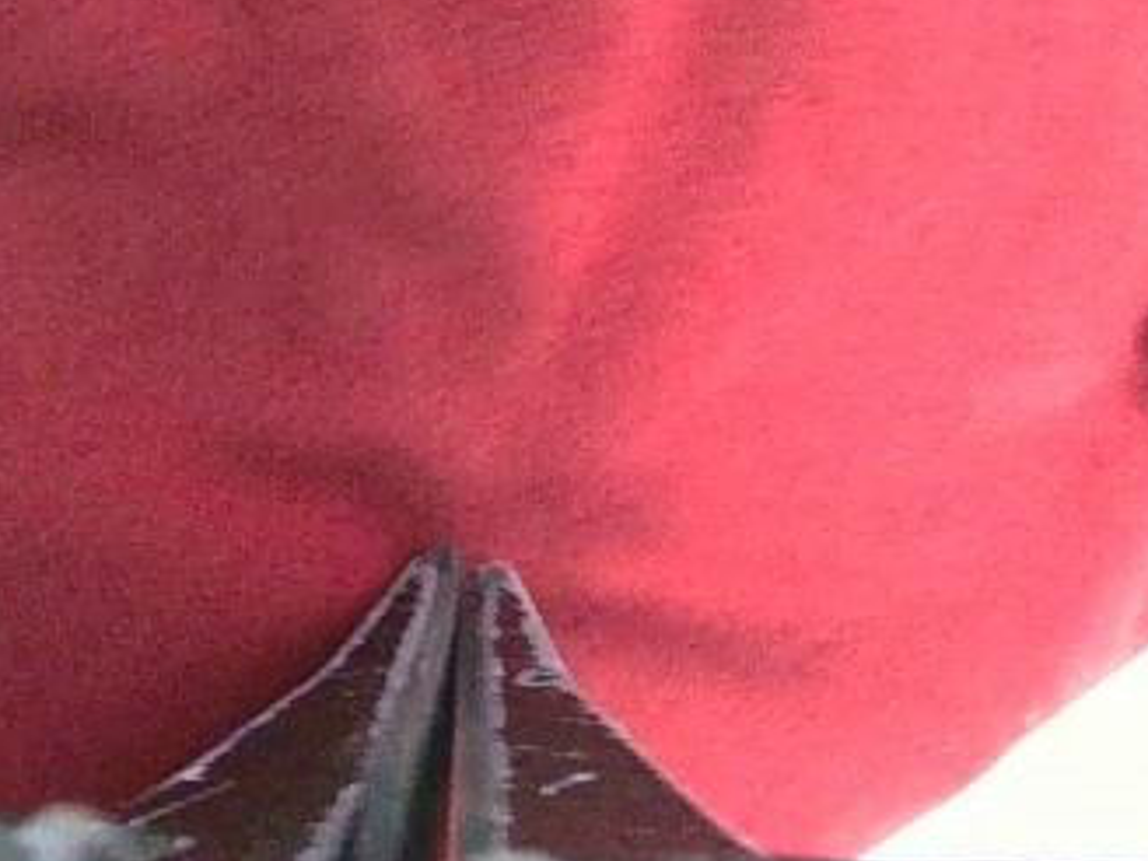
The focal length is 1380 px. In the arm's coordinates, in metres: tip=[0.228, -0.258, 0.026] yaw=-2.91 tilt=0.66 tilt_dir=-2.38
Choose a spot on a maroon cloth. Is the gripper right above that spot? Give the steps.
Maroon cloth: pixel (113, 113)
Where the gripper would land: (439, 568)
Offset right in the picture ~ -0.028 m
Offset up in the picture ~ 0.057 m
Picture right, in the arm's axes = (cos(yaw), sin(yaw)) = (cos(-2.91), sin(-2.91)) = (-0.973, -0.230)
Picture up, in the arm's axes = (-sin(yaw), cos(yaw)) = (0.230, -0.973)
Move = offset right * picture right + offset up * picture up = -0.028 * (-0.973, -0.230) + 0.057 * (0.230, -0.973) = (0.040, -0.049) m
Goal = tip + move = (0.228, -0.258) + (0.040, -0.049) = (0.268, -0.307) m
Length of the move = sqrt(0.040**2 + (-0.049)**2) = 0.063 m
Lined up (within 0.02 m)? 0.063 >= 0.02, so no
